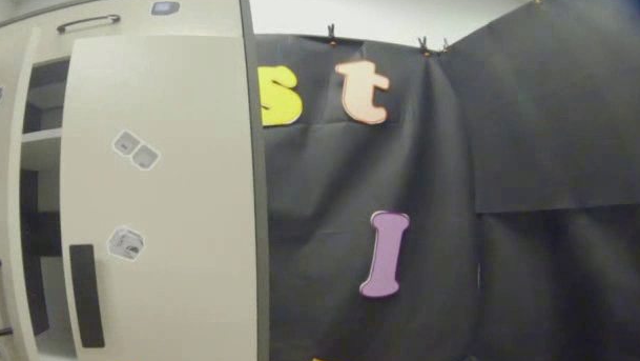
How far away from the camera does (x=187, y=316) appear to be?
0.358m

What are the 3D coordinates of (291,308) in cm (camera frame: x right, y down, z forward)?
(-7.1, 43.4, 94.5)

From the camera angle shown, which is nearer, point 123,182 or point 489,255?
point 123,182

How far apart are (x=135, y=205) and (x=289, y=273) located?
69.2 cm

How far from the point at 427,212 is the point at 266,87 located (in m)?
0.681

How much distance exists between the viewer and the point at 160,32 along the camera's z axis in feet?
1.435

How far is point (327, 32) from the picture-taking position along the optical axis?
3.746ft

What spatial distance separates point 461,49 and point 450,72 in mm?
123

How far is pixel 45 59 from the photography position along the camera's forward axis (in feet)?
1.228

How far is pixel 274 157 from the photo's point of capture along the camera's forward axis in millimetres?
1001

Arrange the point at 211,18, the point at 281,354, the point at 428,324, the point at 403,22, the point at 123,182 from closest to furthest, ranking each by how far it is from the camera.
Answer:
the point at 123,182
the point at 211,18
the point at 281,354
the point at 428,324
the point at 403,22

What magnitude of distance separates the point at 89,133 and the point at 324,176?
2.498ft

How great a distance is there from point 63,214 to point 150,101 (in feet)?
0.621

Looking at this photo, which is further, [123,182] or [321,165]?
[321,165]

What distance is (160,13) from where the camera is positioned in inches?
17.45

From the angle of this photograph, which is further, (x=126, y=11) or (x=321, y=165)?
(x=321, y=165)

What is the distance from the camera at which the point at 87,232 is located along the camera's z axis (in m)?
0.306

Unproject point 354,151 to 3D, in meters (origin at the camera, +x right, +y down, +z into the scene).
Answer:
(0.113, -0.107, 1.067)

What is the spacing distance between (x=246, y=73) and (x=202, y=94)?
0.264 ft

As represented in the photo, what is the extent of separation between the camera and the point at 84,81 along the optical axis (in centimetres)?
32.6

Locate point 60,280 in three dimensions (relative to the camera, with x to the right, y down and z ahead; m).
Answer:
(-0.582, 0.246, 0.561)

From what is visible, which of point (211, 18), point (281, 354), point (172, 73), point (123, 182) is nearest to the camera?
point (123, 182)

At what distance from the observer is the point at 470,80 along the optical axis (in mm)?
1101
